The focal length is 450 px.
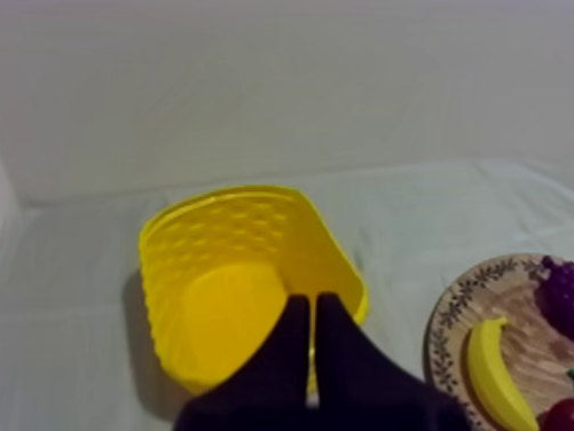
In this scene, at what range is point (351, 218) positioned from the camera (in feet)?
2.068

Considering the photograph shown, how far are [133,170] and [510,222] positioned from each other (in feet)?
1.923

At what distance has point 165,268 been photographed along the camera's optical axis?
0.494 meters

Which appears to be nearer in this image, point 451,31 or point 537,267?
point 537,267

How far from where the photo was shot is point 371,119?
2.205 feet

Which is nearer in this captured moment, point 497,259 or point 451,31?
point 497,259

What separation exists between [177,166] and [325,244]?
32.2 centimetres

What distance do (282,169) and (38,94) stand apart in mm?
398

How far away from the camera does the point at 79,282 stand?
21.27 inches

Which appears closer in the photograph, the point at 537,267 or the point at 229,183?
the point at 537,267

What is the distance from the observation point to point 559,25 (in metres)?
0.597

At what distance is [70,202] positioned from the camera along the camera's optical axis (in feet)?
2.183

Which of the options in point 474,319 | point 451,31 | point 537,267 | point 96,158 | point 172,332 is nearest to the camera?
point 172,332

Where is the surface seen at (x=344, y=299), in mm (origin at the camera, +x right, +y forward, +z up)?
(54, 414, -80)

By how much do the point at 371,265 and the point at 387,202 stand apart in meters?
0.131

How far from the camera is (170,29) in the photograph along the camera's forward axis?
1.774ft

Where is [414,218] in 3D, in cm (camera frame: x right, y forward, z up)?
(18.5, 62.9, -0.4)

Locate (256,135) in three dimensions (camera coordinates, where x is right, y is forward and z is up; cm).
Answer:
(-4.7, 65.9, 11.9)

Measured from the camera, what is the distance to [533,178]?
27.55 inches

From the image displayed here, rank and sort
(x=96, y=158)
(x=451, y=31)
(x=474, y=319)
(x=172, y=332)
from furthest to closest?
(x=96, y=158) > (x=451, y=31) > (x=474, y=319) > (x=172, y=332)

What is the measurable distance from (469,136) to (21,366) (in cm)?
75.9

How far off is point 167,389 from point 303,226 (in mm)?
232

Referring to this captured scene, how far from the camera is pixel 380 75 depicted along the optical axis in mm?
628
